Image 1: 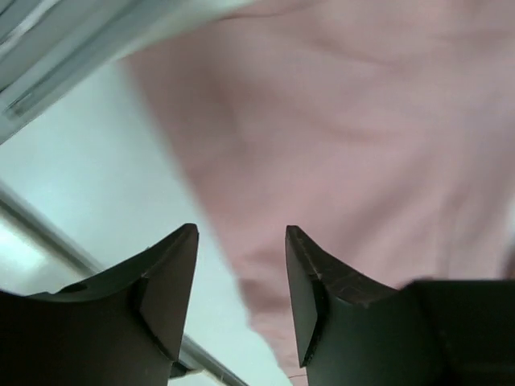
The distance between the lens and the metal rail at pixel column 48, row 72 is 0.208 m.
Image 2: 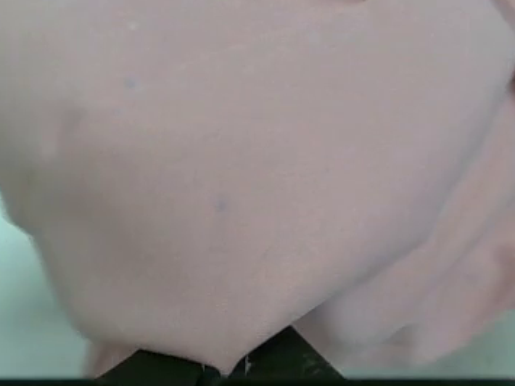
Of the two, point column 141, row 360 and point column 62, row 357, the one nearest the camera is point column 141, row 360.
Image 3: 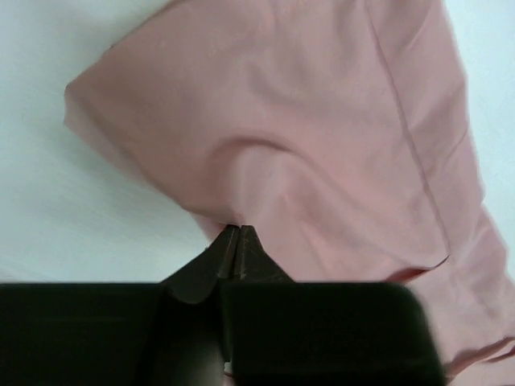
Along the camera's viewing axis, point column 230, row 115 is 0.155 m out.
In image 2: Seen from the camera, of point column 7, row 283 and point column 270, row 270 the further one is point column 7, row 283.
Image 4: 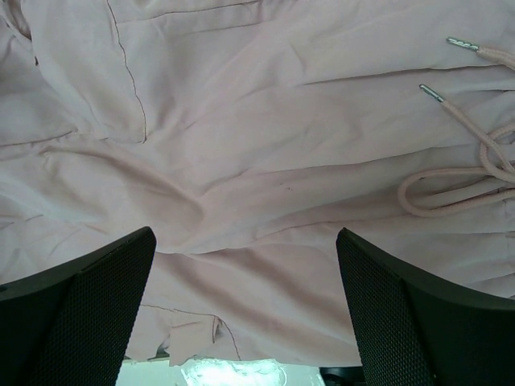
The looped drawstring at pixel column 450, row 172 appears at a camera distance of 0.222 m.
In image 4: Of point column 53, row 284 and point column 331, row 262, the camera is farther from point column 331, row 262.
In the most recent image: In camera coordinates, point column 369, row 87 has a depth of 0.229 m.
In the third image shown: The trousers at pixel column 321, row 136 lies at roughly 0.172 m from the camera.
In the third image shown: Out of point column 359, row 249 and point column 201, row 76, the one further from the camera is point column 359, row 249.
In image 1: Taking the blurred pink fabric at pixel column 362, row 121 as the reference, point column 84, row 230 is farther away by 0.089 m.
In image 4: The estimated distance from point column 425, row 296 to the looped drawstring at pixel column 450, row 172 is 0.182 m.
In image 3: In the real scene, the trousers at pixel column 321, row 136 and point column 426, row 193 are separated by 0.088 m, point to point.
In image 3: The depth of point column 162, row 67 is 0.142 m.
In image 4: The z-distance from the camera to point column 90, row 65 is 0.257 m.
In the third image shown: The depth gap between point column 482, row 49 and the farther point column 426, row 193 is 0.035 m.
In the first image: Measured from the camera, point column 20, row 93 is 0.220 m away.
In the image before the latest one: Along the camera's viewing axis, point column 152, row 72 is 0.142 m out.
